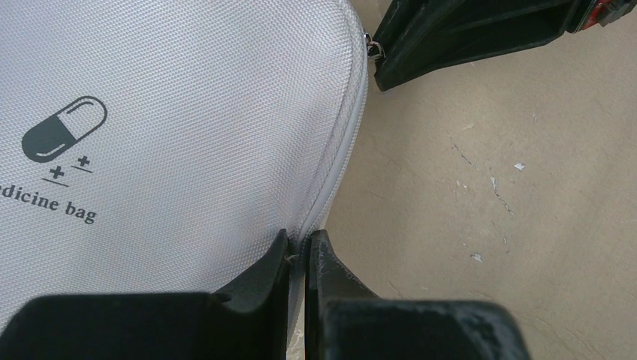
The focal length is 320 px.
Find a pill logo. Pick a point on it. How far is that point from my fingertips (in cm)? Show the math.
Where the fingertips would meet: pixel (306, 237), depth ~ 14.8 cm
Pill logo: pixel (69, 125), depth ~ 14.5 cm
Forward = object depth - fingertip depth = 14.5 - 14.8 = -0.3 cm
Right of the fingertips ~ -10.8 cm
Down from the fingertips ~ -5.1 cm
Distance = sqrt(forward**2 + right**2 + down**2) = sqrt((-0.3)**2 + (-10.8)**2 + (-5.1)**2) = 11.9 cm
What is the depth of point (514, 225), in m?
0.23
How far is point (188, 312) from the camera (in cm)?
3.3
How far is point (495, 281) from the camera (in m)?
0.23
